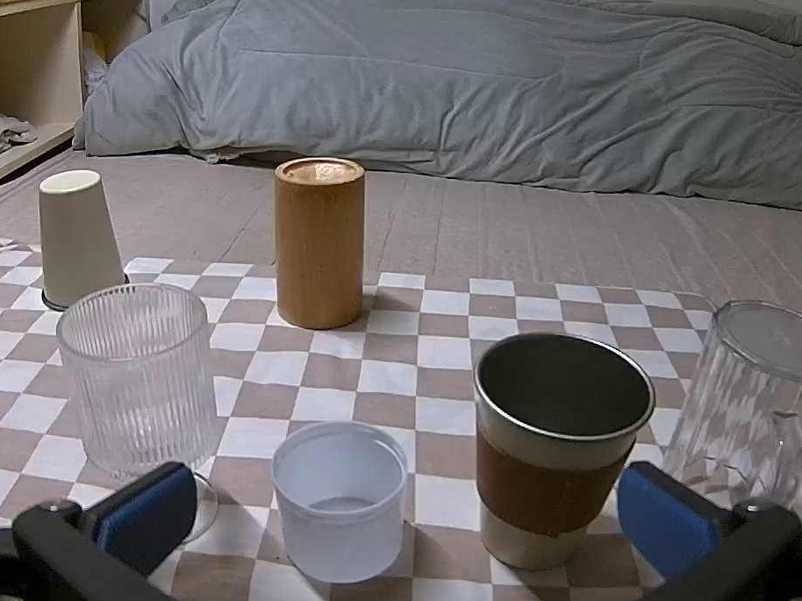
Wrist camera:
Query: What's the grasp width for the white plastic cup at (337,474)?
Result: Approx. 5.7 centimeters.
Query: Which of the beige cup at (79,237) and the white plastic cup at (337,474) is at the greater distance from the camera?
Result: The beige cup.
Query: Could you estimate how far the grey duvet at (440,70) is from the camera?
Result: Approx. 111.8 centimeters.
